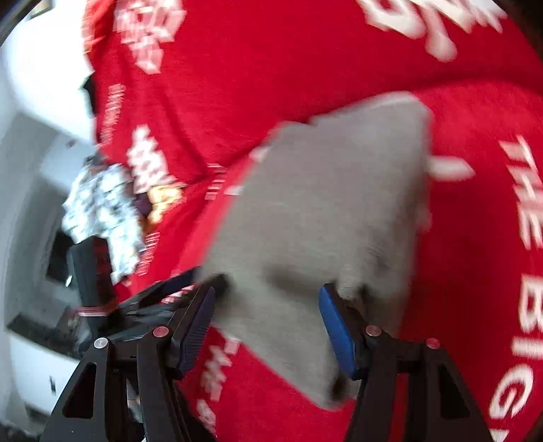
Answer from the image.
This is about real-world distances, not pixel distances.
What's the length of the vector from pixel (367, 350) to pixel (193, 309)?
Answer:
8 cm
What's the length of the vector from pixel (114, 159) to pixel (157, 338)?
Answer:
117 cm
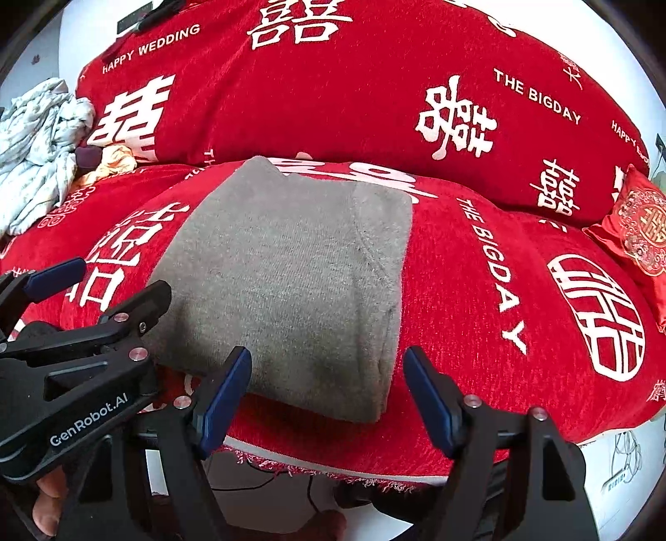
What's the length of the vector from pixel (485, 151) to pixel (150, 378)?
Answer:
65 cm
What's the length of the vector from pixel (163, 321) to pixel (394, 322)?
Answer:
16 cm
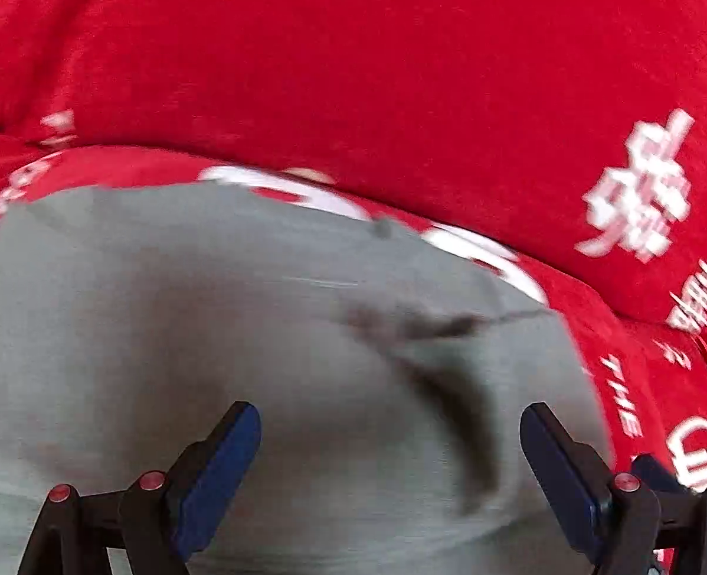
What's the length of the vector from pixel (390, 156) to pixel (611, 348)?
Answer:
31 cm
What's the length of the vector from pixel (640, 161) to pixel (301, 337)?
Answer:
35 cm
